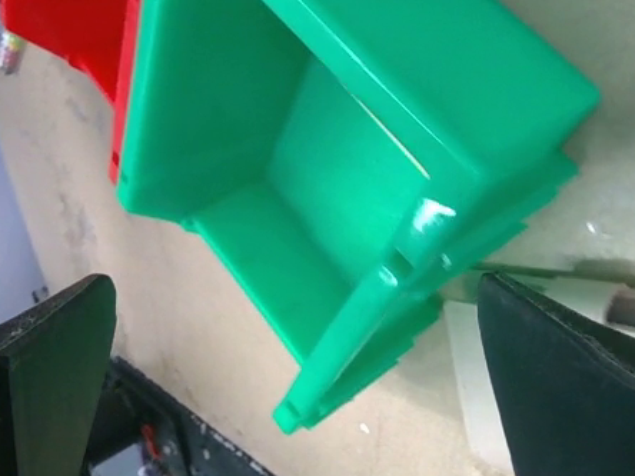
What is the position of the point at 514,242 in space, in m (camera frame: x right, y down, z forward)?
(0.067, 0.001, 0.215)

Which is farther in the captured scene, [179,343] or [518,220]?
[179,343]

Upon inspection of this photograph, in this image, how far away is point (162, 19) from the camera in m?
0.185

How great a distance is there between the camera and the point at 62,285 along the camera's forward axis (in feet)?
2.321

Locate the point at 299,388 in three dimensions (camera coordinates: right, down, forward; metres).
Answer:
(-0.006, 0.048, 0.200)

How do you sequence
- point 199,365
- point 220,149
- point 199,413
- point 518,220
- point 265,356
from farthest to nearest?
point 199,413
point 199,365
point 265,356
point 220,149
point 518,220

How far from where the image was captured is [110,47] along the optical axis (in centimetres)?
32.8

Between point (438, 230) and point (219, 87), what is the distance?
126mm

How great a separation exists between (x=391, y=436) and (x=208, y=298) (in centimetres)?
16.5

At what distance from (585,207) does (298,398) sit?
0.108 meters

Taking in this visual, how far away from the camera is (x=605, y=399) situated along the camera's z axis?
0.088 meters

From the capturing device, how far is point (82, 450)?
0.125 meters

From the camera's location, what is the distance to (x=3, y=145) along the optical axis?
0.690 metres

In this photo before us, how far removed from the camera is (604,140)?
7.05 inches

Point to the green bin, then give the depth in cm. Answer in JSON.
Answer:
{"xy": [328, 109], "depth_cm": 25.6}

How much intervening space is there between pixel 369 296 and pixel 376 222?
109 mm

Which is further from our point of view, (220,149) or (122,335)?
(122,335)

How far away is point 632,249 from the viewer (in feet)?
0.606
